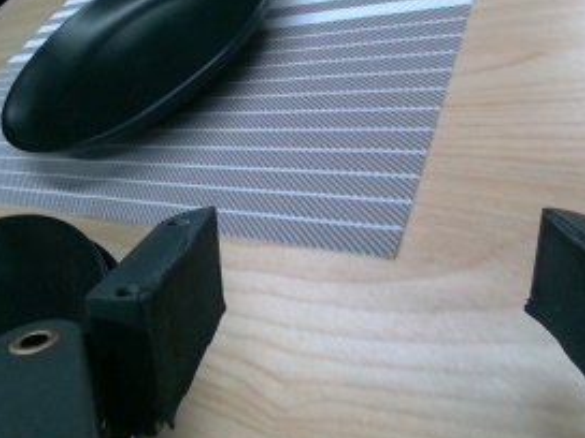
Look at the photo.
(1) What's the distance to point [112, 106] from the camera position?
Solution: 322 millimeters
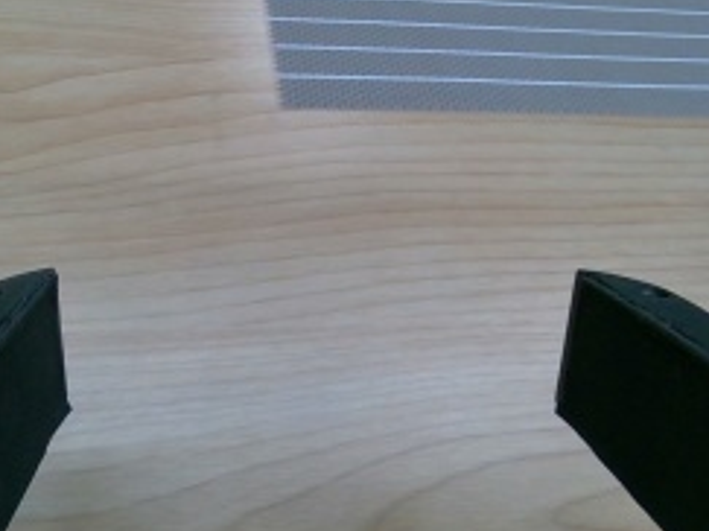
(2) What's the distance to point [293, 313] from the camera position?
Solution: 147 millimeters
